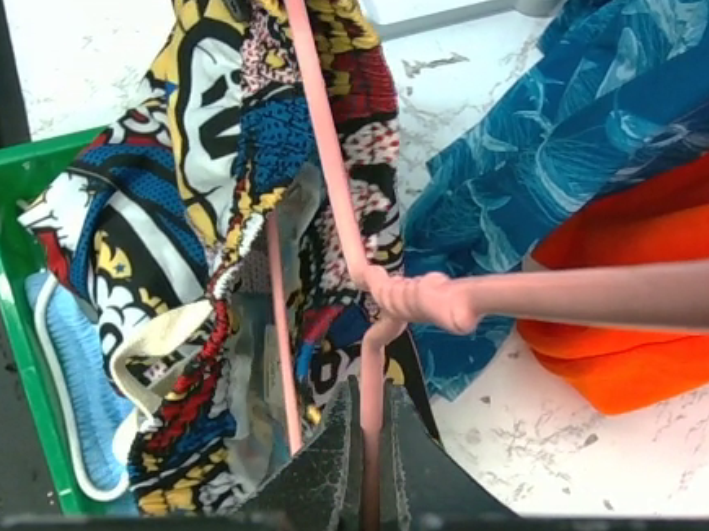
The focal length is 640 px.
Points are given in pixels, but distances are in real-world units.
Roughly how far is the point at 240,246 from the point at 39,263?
31.0cm

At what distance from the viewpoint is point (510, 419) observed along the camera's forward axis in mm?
518

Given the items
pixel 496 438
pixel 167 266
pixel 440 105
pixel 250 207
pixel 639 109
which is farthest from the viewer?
pixel 440 105

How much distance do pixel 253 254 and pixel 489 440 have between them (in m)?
0.361

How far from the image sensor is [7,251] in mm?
429

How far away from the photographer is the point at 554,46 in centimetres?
53.5

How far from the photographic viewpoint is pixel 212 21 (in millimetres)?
236

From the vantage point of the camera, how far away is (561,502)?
20.09 inches

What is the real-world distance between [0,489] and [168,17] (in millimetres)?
384

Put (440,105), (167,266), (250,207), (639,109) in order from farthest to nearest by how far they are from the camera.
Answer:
1. (440,105)
2. (167,266)
3. (639,109)
4. (250,207)

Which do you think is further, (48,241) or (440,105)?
(440,105)

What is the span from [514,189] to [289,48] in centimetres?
17.9

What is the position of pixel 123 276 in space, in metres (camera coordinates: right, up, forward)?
(-0.134, -0.007, 0.376)

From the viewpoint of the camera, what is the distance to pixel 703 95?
244 mm

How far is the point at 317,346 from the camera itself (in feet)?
0.736

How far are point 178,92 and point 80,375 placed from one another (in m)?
0.265

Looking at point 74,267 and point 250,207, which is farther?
point 74,267

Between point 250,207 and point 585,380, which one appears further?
point 585,380

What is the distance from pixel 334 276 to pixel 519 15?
47.6 cm

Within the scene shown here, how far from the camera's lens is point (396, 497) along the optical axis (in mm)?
83

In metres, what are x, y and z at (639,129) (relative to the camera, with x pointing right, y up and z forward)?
(0.120, 0.057, 0.266)

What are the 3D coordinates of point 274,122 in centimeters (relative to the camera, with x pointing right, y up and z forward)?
(-2.5, 4.5, 20.7)

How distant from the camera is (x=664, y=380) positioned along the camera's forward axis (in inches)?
13.54
